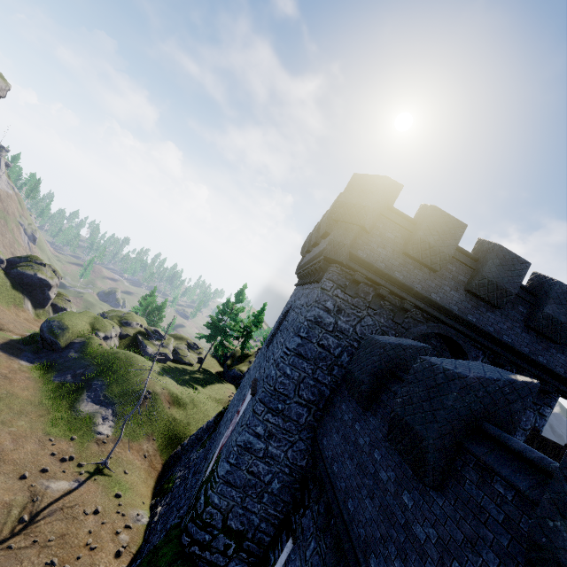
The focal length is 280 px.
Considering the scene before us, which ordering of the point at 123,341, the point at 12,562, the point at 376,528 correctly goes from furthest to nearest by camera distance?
the point at 123,341 > the point at 12,562 > the point at 376,528

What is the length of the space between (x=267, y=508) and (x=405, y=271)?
9436 millimetres

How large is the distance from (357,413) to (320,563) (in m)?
3.50

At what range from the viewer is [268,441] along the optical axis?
980cm

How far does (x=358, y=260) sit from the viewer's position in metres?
9.74

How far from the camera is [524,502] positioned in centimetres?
334

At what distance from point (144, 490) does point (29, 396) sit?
9.76 metres

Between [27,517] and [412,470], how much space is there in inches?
591

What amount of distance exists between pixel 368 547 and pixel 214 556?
7.42 meters

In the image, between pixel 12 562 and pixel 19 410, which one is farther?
pixel 19 410

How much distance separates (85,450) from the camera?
1577 cm

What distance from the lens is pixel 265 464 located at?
977cm

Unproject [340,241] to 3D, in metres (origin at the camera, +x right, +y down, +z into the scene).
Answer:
(1.97, -1.45, 9.77)

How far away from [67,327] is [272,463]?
80.3ft

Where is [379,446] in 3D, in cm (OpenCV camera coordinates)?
(212, 359, 625)

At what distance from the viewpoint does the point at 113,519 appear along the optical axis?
1273 cm

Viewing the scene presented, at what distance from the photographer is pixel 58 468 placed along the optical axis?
1398cm

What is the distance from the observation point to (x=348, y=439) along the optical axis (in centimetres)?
754

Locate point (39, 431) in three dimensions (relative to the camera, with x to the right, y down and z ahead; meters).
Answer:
(-13.55, 8.19, 15.74)

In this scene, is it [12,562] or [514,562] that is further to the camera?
[12,562]

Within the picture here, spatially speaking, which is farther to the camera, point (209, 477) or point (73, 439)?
point (73, 439)

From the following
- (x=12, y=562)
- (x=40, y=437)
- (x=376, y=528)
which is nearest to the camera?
(x=376, y=528)

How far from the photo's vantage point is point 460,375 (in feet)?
14.8
